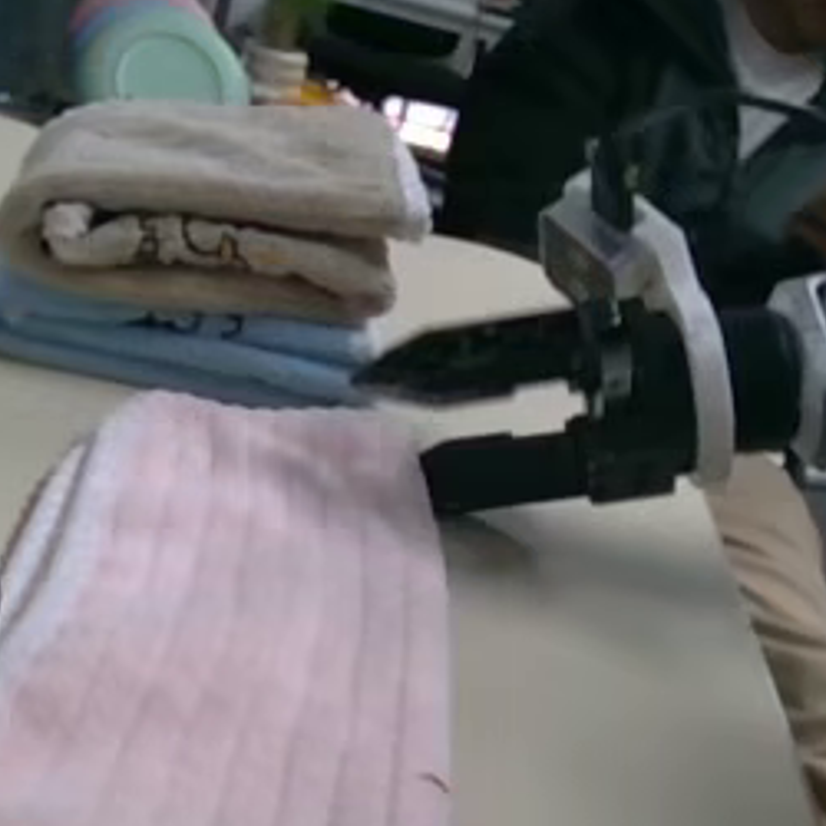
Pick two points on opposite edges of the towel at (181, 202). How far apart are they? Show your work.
True size ~ 15.1 cm
Edge pixels: (11, 189), (426, 222)
Size in the image = sqrt((426 - 11)**2 + (222 - 189)**2) = 416 px
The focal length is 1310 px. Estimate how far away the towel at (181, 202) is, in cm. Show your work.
Depth = focal length * true size / size in the image = 1310 * 15.1 / 416 = 47.6 cm
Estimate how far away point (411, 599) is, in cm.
39.3
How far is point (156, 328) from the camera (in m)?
0.50
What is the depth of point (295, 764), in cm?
31.0
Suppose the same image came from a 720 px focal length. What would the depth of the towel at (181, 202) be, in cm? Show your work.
Depth = focal length * true size / size in the image = 720 * 15.1 / 416 = 26.1 cm
